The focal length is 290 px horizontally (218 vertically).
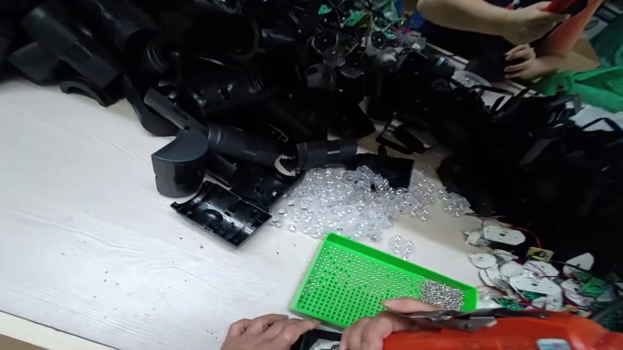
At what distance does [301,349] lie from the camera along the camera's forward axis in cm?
26.3

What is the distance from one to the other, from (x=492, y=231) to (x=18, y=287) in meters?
0.670

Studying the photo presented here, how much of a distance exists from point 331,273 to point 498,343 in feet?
0.831

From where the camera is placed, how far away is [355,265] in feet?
1.280

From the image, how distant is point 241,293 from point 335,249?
6.11 inches

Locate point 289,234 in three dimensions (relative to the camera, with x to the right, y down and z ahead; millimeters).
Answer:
(-31, 114, 406)

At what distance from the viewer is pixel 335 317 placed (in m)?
0.324

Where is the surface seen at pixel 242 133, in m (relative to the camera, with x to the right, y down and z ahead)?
(-0.096, -0.071, 0.420)

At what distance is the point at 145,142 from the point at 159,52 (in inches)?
6.07

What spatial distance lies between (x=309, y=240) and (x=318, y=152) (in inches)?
6.98

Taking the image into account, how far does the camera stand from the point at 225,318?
0.933 feet

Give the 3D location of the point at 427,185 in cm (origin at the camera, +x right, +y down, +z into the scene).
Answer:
(22.0, 3.3, 59.2)

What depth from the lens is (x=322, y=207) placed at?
1.431 feet

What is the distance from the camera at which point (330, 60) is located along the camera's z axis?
2.388 ft

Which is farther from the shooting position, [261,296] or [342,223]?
[342,223]

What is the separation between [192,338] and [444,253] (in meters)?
0.420

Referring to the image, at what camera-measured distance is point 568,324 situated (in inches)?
4.73

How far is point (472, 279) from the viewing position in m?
0.454

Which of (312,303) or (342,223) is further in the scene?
(342,223)

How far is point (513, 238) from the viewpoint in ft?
1.619
